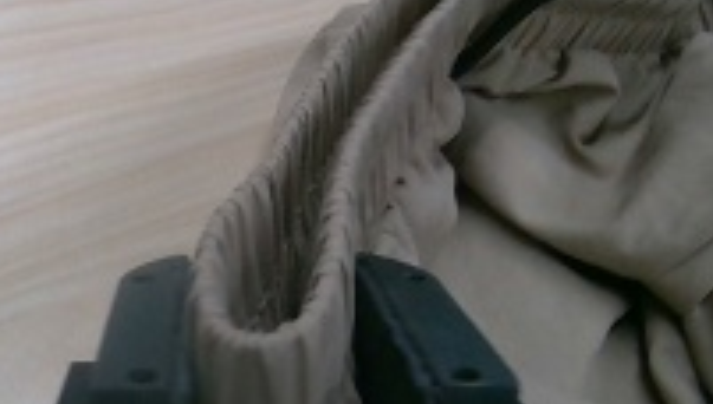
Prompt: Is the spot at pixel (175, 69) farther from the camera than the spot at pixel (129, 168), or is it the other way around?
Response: The spot at pixel (175, 69).

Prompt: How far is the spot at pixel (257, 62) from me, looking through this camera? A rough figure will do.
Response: 29cm.

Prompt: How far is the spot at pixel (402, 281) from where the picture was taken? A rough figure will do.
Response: 10cm.

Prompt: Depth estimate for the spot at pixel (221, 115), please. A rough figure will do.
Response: 26cm.

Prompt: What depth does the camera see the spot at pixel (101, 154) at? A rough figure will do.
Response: 22cm.

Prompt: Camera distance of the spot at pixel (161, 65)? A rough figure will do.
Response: 26cm.

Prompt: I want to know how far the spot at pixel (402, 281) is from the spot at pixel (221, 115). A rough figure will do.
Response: 17cm.

